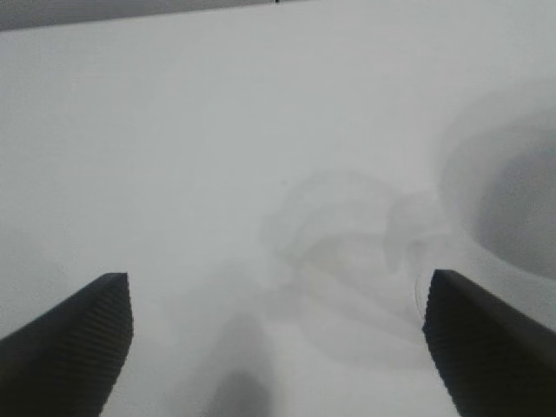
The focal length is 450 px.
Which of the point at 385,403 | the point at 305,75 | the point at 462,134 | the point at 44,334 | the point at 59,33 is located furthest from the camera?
the point at 59,33

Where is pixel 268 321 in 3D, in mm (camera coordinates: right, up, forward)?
(-8, -65, 236)

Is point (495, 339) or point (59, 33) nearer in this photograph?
point (495, 339)

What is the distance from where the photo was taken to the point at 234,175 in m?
0.306

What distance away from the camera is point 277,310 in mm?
239

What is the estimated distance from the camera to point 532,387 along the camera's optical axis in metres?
0.078

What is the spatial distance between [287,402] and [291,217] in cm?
10.8

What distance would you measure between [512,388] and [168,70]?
369 millimetres

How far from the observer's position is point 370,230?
26.7cm

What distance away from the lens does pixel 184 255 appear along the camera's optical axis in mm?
267

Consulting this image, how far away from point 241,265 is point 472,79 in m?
0.232

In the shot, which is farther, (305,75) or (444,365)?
(305,75)

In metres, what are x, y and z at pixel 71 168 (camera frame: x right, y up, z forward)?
(-0.152, 0.020, 0.323)

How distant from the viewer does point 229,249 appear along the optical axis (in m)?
0.267

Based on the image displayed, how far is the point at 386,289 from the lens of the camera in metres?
0.242

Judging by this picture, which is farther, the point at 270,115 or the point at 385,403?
the point at 270,115

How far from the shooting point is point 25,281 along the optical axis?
26.5 centimetres

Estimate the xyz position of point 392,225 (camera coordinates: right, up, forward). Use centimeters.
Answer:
(6.5, -1.7, 26.8)

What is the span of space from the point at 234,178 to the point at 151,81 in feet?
0.468

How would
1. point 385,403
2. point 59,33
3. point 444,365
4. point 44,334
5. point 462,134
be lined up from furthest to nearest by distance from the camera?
point 59,33 → point 462,134 → point 385,403 → point 444,365 → point 44,334

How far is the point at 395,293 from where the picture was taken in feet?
0.788

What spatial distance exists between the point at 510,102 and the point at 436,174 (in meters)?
0.094

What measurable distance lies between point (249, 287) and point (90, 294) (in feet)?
0.498
